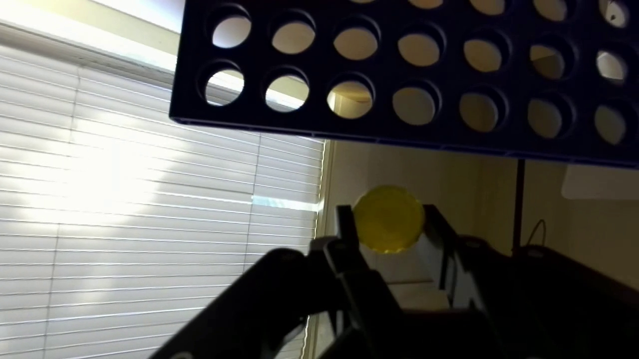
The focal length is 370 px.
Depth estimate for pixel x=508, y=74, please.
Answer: Estimated at 7.5 inches.
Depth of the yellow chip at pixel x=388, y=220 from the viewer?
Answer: About 6.1 inches.
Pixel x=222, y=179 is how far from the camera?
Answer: Around 28.1 inches.
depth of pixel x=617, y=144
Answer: Maybe 7.3 inches.
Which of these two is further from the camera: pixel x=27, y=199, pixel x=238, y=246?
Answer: I think pixel x=238, y=246.
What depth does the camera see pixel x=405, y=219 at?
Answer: The depth is 6.1 inches.
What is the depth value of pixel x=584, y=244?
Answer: About 38.6 inches from the camera.
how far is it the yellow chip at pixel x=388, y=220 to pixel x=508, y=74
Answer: approx 4.1 inches
